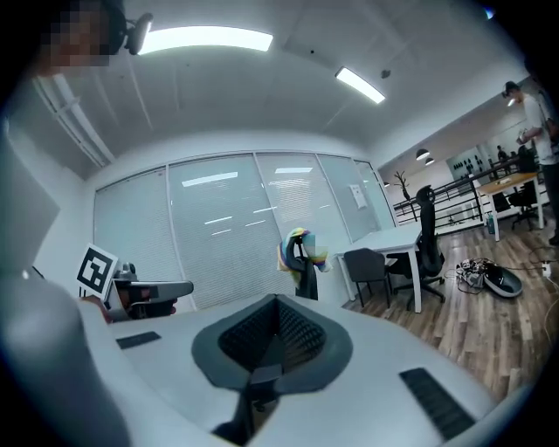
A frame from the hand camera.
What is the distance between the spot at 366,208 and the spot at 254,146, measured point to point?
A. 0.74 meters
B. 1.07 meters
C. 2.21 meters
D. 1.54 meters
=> C
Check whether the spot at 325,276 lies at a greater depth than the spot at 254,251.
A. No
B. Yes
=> B
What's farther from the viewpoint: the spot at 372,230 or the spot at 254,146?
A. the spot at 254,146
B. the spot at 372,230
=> B
